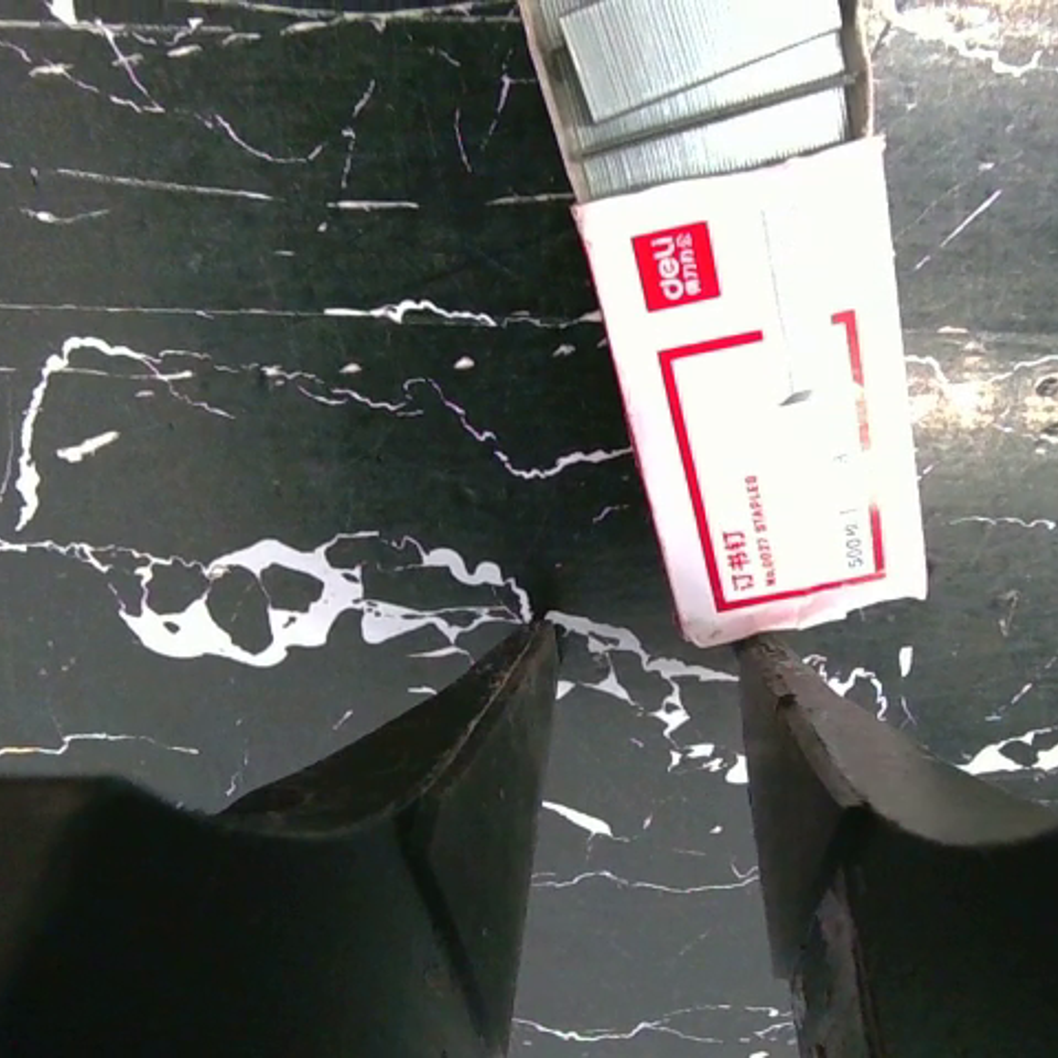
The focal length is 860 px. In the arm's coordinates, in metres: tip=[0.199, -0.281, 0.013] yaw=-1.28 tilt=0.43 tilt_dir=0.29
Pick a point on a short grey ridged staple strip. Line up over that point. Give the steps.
Short grey ridged staple strip: at (640, 54)
Where the gripper would land: (644, 639)
Gap right in the picture ~ -0.001 m
Gap up in the picture ~ 0.090 m
Picture right, in the arm's axes = (cos(yaw), sin(yaw)) = (cos(-1.28), sin(-1.28)) = (0.287, -0.958)
Picture up, in the arm's axes = (-sin(yaw), cos(yaw)) = (0.958, 0.287)
Move = gap right * picture right + gap up * picture up = -0.001 * (0.287, -0.958) + 0.090 * (0.958, 0.287) = (0.086, 0.027) m
New position = tip + move = (0.199, -0.281) + (0.086, 0.027) = (0.285, -0.254) m
Distance to move = sqrt(0.086**2 + 0.027**2) = 0.090 m
Already lined up (within 0.02 m)? 0.090 >= 0.02, so no
